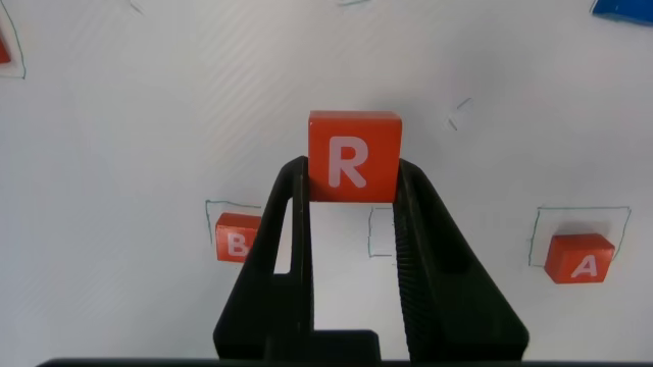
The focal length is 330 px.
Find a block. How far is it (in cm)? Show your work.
Location: (354, 137)
Endpoints: (309, 155), (398, 157)
Size in the image = sqrt((398 - 309)^2 + (157 - 155)^2) = 89 px
True size: about 2.8 cm
Distance from the camera = focal length * true size / size in the image = 330 * 2.8 / 89 = 10.4 cm
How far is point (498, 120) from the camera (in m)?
0.19
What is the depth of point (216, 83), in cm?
18.4
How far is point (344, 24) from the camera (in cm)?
16.8
